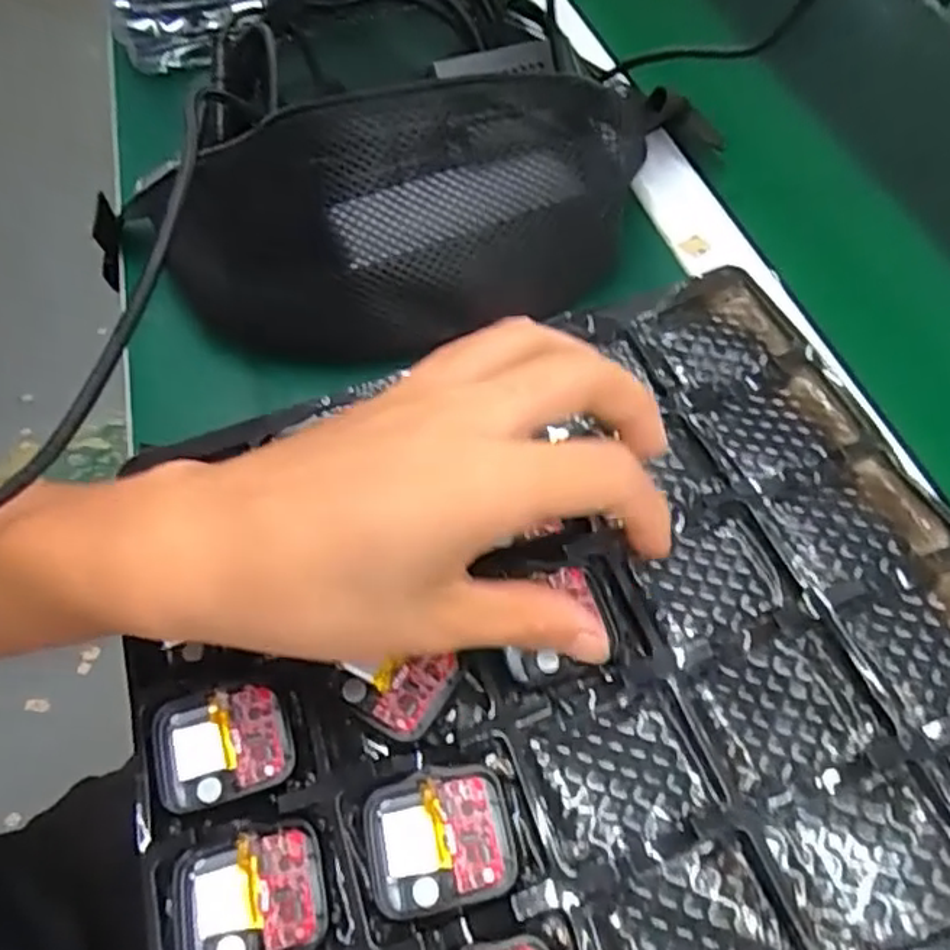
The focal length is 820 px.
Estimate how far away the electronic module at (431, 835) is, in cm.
24.1
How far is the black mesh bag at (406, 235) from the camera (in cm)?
40.2
